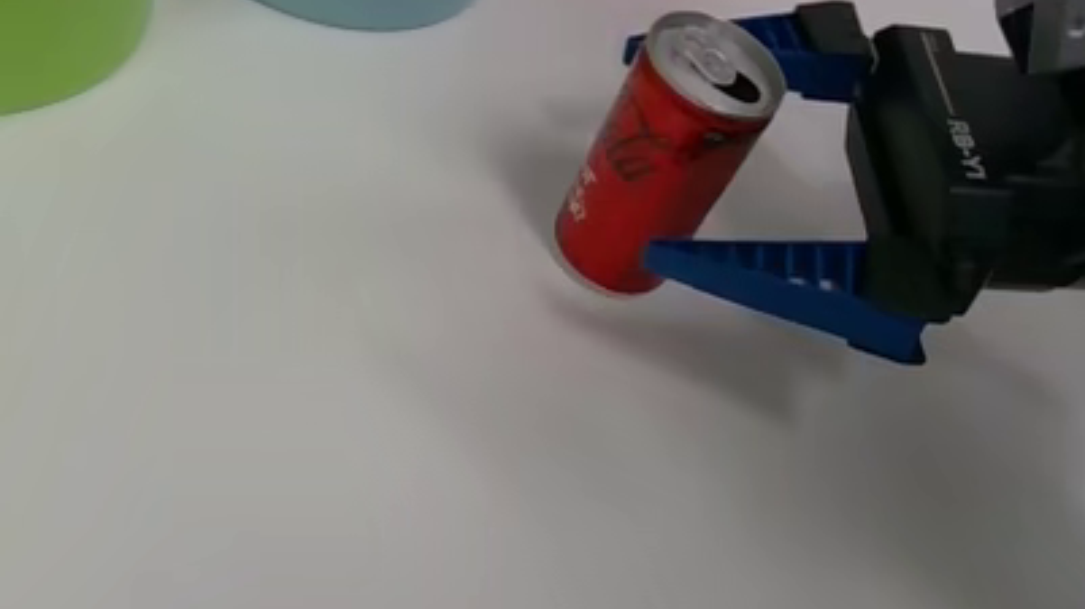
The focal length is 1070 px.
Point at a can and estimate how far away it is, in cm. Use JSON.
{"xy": [691, 104], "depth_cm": 35.2}
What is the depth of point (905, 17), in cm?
65.8
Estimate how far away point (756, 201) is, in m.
0.501
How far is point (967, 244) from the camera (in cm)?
32.9
